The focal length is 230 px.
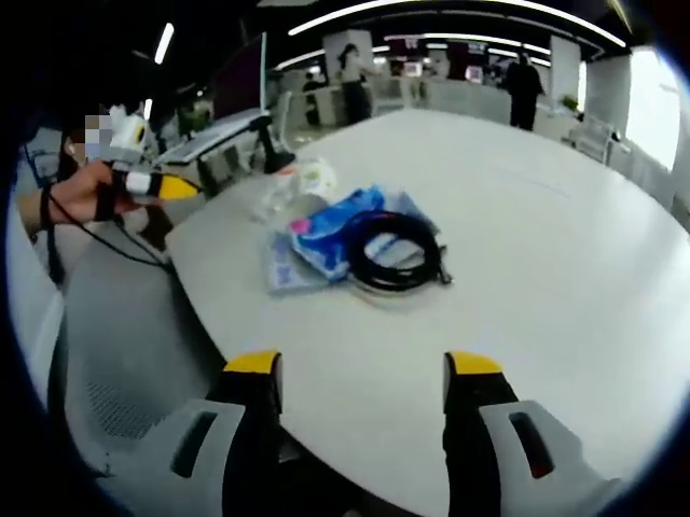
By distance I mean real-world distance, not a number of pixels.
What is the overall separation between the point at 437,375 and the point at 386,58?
3948 millimetres

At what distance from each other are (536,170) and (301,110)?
4490mm

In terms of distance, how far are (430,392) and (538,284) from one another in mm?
179

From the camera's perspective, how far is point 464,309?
20.5cm

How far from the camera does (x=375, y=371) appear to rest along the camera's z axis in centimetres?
17.5

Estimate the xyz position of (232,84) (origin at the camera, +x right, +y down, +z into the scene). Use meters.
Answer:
(-0.368, -0.503, 0.471)

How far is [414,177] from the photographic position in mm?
410

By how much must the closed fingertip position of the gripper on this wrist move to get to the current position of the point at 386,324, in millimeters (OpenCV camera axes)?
(18, 13, 79)

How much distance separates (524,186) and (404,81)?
2.796 metres

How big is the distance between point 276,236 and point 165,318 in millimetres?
216

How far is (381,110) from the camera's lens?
2.742 m

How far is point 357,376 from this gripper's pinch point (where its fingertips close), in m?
0.069

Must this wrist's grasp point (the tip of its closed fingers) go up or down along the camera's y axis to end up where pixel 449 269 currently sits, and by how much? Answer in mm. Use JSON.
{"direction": "up", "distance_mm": 35}

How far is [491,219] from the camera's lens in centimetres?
29.7

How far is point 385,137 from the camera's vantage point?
2.031 feet

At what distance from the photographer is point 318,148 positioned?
0.614 m

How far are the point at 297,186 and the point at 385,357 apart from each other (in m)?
0.258

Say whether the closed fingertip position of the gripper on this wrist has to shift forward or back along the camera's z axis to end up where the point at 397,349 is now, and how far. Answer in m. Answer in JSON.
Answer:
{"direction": "forward", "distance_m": 0.059}

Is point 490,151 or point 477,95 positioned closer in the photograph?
point 490,151

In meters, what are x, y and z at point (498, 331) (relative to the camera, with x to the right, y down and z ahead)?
(0.138, 0.076, 0.180)

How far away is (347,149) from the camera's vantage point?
0.573 metres

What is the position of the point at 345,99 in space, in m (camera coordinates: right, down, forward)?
(-0.149, -2.341, 2.940)

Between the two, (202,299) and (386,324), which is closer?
(386,324)

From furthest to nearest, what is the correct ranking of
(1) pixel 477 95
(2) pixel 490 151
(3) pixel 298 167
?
(1) pixel 477 95
(2) pixel 490 151
(3) pixel 298 167

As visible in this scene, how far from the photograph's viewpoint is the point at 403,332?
0.199 meters

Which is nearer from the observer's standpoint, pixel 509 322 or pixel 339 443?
pixel 339 443

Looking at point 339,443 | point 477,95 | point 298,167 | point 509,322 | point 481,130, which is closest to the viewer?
point 339,443
